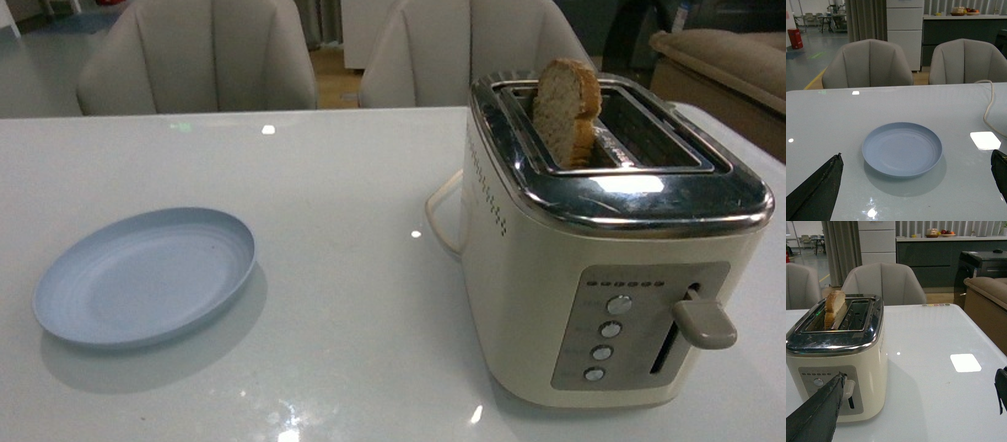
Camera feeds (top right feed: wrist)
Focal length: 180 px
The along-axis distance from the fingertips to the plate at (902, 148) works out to 0.290 m.
